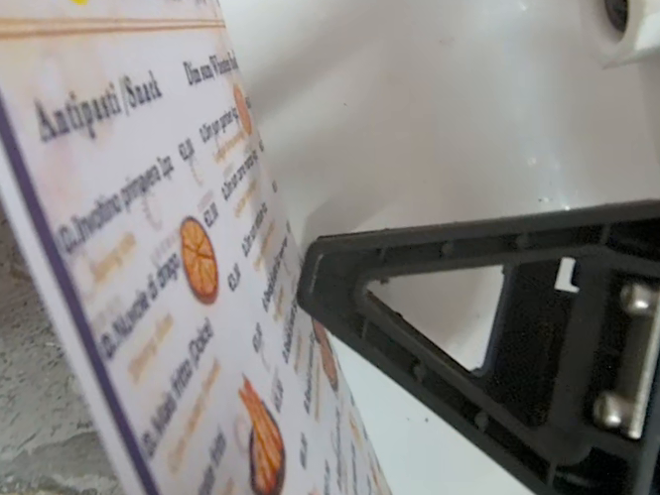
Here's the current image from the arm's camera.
Prompt: Report the point-to-point distance between the surface at x=528, y=412 and the surface at x=278, y=493. In inches, please. A rough figure will do. Answer in JSON.
Response: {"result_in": 3}

Prompt: Identify whichever of the surface at x=117, y=115 and the surface at x=51, y=374 lies farther from the camera. Answer in JSON.
Response: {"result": "surface at x=51, y=374"}

Prompt: Which lies at the greater depth: the surface at x=632, y=13 or the surface at x=384, y=74? Answer in JSON.
Response: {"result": "surface at x=384, y=74"}

Prompt: How much farther than the surface at x=278, y=493 is the surface at x=367, y=301 from the camera (inches)? A rough figure will do. Answer in JSON.
Response: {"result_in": 2}

Prompt: how far apart the surface at x=117, y=115 and the surface at x=632, y=13
In inches, please. A rough figure will do. Answer in JSON.
Response: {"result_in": 5}

Prompt: Along the viewing direction, how far away is the surface at x=528, y=412 (inches)? A rough figure will do. Answer in JSON.
Response: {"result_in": 6}

